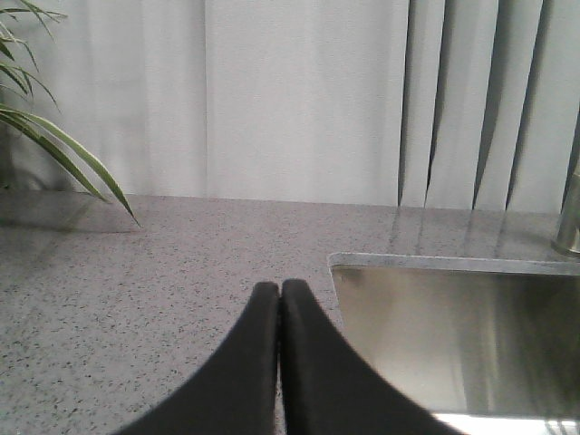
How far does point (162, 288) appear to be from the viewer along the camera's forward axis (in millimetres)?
392

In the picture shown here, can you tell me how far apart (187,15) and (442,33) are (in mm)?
331

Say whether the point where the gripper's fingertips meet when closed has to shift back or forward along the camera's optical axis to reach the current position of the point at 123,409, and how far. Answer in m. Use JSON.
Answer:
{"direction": "forward", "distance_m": 0.139}

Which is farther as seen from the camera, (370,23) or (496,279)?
(370,23)

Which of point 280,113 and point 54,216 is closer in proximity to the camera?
point 54,216

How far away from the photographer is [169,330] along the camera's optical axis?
33.4cm

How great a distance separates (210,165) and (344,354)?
22.23 inches

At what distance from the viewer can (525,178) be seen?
636mm

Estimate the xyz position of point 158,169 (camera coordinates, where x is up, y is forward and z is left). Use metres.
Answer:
(0.039, 0.636, 0.170)

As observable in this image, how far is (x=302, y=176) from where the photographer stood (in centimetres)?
64.0

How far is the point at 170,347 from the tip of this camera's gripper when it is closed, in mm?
220

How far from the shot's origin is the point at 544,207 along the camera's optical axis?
651 mm

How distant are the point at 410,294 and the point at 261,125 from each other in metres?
0.292

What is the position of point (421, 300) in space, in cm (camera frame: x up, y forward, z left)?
(-11.5, 49.7, -16.0)

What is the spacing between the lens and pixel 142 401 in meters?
0.266

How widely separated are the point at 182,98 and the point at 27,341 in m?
0.375

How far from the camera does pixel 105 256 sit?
44.8 cm

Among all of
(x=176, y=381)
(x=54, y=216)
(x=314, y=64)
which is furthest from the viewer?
(x=314, y=64)

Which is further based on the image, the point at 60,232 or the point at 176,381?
the point at 60,232

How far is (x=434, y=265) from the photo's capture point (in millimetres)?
489

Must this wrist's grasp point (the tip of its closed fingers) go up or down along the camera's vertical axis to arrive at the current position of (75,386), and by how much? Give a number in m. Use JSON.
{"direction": "down", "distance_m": 0.086}

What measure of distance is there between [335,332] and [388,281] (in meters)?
0.423

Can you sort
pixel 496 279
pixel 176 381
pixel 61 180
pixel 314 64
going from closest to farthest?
pixel 176 381, pixel 496 279, pixel 314 64, pixel 61 180

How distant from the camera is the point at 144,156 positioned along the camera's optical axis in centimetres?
63.4

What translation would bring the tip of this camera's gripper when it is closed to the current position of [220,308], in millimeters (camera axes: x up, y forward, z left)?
(-61, 243, 47)

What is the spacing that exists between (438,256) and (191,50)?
0.397 meters

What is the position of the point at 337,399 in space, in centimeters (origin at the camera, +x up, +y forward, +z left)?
(-3.0, 6.6, -0.9)
